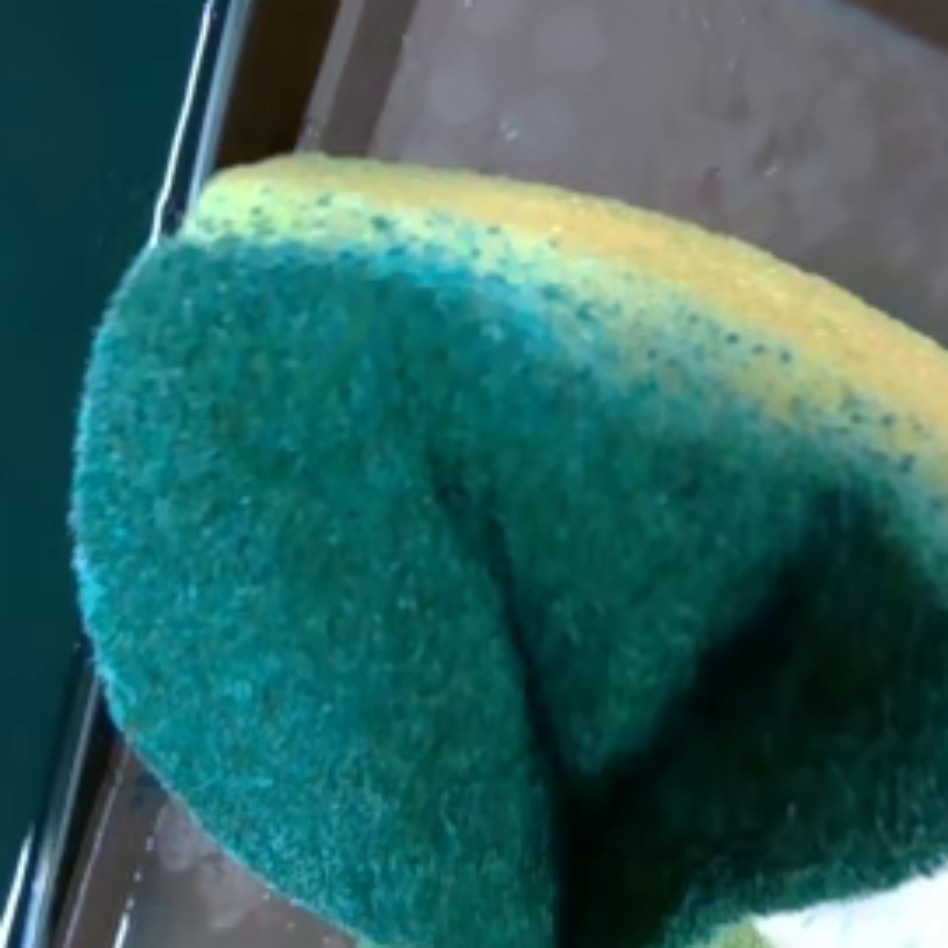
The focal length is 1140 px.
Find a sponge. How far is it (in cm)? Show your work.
Position in the image: (627, 606)
Endpoints: (276, 161), (875, 886)
Size in the image = sqrt((875 - 276)**2 + (886 - 161)**2) = 940 px
True size ~ 5.4 cm
Distance from the camera = focal length * true size / size in the image = 1140 * 5.4 / 940 = 6.5 cm
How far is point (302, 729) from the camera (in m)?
0.070
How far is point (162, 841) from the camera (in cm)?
24.1
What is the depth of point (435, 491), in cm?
6.6
